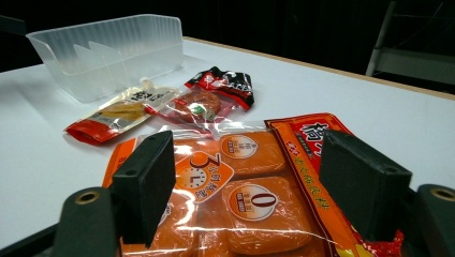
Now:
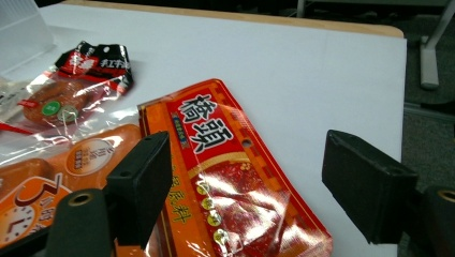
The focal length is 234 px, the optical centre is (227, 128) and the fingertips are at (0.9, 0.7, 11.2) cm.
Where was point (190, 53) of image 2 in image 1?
[297, 91]
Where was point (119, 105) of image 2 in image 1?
[244, 118]
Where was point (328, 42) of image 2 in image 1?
[429, 104]
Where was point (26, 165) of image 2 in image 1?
[191, 142]
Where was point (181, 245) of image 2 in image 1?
[328, 224]
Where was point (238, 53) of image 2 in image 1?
[342, 98]
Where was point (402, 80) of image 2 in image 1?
out of view
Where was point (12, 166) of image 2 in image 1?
[179, 140]
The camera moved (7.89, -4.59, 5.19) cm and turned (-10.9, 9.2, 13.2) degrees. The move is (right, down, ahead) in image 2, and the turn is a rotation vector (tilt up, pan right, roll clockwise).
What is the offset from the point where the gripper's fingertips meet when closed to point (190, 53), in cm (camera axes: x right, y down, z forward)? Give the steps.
Same point in image 1: (297, 91)
Lens distortion: small
Corrected for the turn = (297, 91) rotated by (10.9, -9.2, -13.2) degrees = (245, 34)
Parallax in x = 245 - 190 = 55 px
Pixels from centre = 245 - 227 = 18 px
Depth = (focal length × move right - pixels from centre × move ahead) / parallax = (234 × 7.89 - 18 × 5.19) / 55 = (1846.26 - 93.42) / 55 = 1752.84 / 55 = 31.9 cm
Right of the camera ≈ -5.0 cm
Down from the camera ≈ -10.4 cm
From the fingertips = (right, down, depth) - fingertips = (-5.0, -10.4, 31.9) - (0.9, 0.7, 11.2) = (-5.9, -11.1, 20.7) cm
Between the fingers? no
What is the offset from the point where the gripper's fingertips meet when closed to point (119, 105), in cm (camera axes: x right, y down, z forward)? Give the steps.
Same point in image 1: (244, 118)
Lens distortion: small
Corrected for the turn = (244, 118) rotated by (10.9, -9.2, -13.2) degrees = (198, 73)
Parallax in x = 198 - 119 = 79 px
Pixels from centre = 198 - 227 = -29 px
Depth = (focal length × move right - pixels from centre × move ahead) / parallax = (234 × 7.89 - (-29) × 5.19) / 79 = (1846.26 - (-150.51)) / 79 = 1996.77 / 79 = 25.3 cm
Right of the camera = (x - centre x) × depth / focal length = (119 - 227) × 25.3 / 234 = -11.7 cm
Down from the camera = (y - centre y) × depth / focal length = (105 - 128) × 25.3 / 234 = -2.5 cm
From the fingertips = (right, down, depth) - fingertips = (-11.7, -2.5, 25.3) - (0.9, 0.7, 11.2) = (-12.6, -3.2, 14.1) cm
Between the fingers? no
